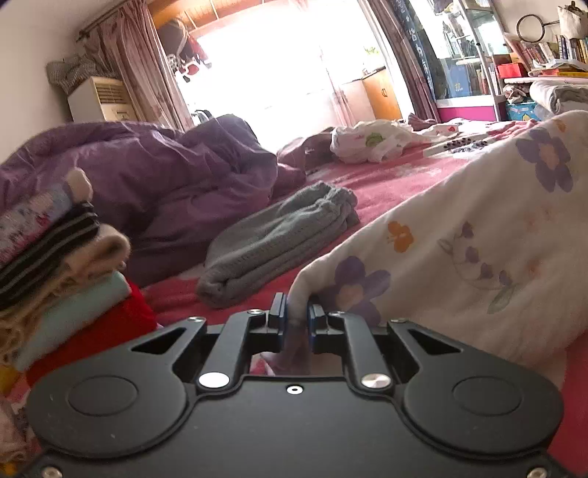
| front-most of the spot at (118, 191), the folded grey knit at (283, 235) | folded grey knit at (283, 235) |
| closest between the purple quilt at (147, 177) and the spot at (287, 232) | spot at (287, 232) |
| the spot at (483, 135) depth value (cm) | 55 |
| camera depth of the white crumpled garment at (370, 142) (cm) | 64 |
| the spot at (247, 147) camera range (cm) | 62 |
